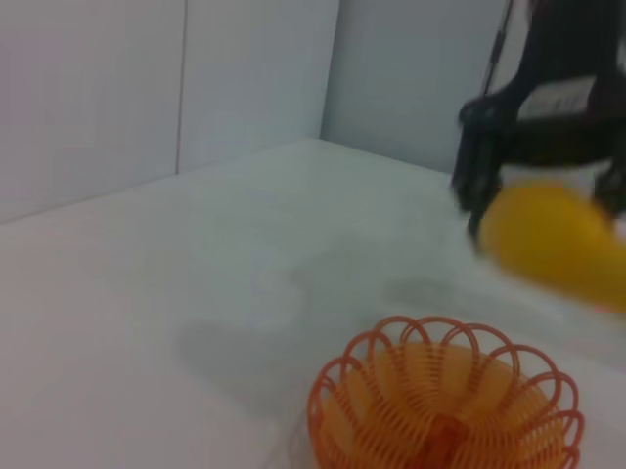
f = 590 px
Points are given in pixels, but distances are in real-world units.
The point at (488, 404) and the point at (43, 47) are 0.417 metres apart.
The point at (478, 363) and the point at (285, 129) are 0.568 metres apart.
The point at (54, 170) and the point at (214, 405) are 0.297 metres apart.
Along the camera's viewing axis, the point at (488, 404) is 0.341 metres out.
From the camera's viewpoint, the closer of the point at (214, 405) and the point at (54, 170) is the point at (214, 405).
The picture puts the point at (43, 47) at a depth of 0.474 metres.
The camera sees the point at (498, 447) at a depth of 0.314 metres.
